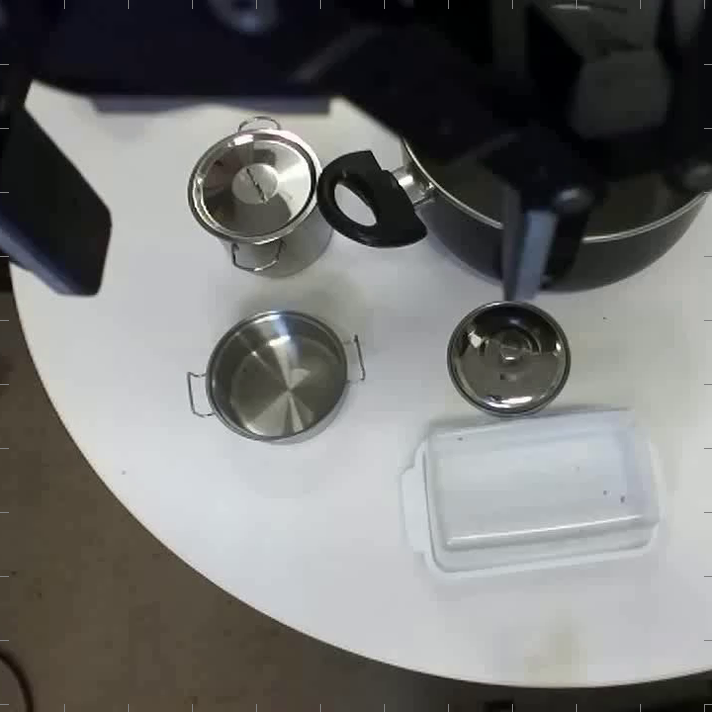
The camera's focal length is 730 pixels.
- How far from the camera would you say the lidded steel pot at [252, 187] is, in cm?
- 54.1 centimetres.
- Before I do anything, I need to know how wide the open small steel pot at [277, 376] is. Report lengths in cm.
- 10.3 centimetres.
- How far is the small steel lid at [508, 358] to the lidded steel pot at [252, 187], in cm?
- 23.0 centimetres.
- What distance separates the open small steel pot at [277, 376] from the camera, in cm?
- 53.8 centimetres.
